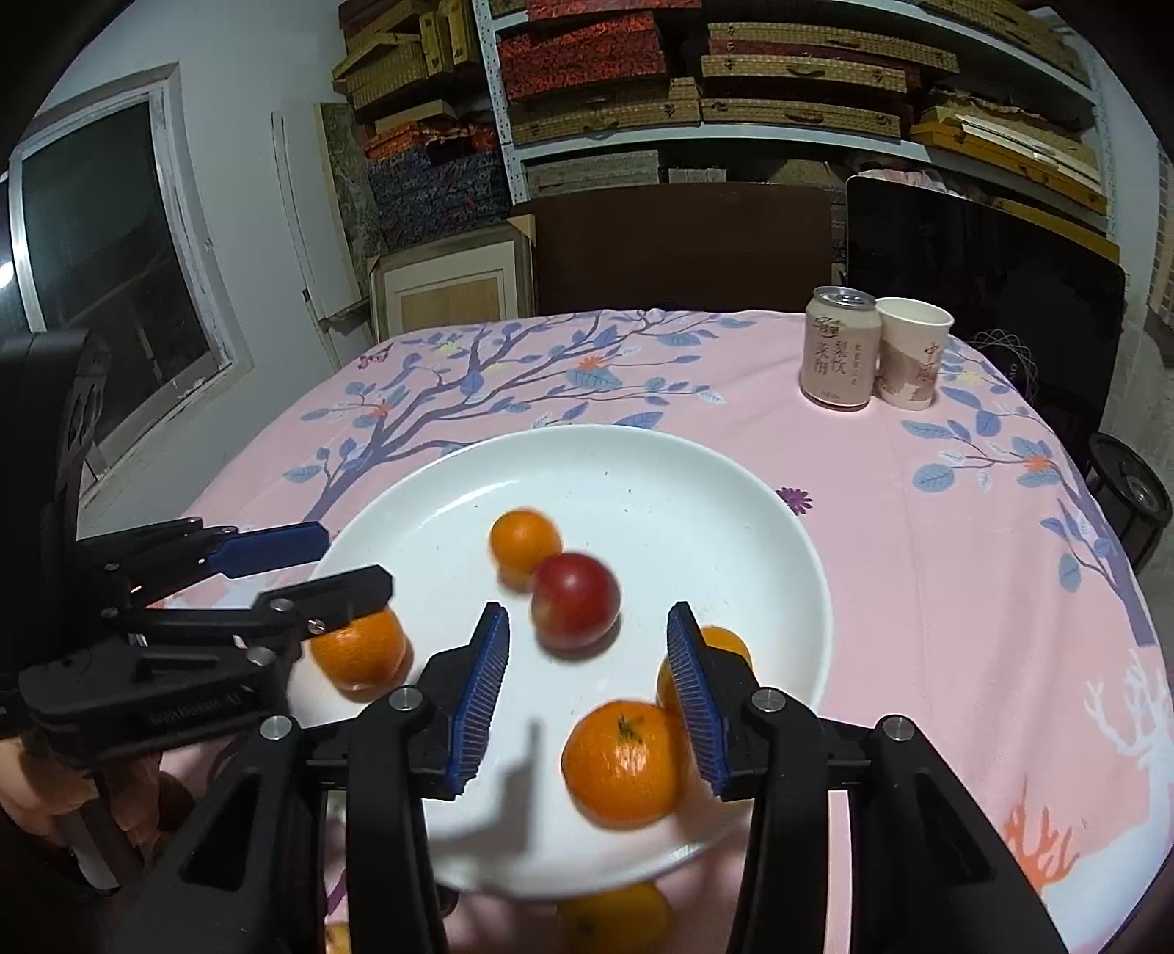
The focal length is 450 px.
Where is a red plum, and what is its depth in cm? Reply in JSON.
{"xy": [577, 602], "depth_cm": 17.8}
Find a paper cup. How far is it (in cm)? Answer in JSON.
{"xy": [910, 353], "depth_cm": 28.0}
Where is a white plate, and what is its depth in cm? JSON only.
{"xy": [661, 470], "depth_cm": 26.6}
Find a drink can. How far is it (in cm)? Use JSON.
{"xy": [841, 357], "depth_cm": 29.8}
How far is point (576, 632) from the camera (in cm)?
18.1
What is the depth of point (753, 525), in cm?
21.9
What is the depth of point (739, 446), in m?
0.309
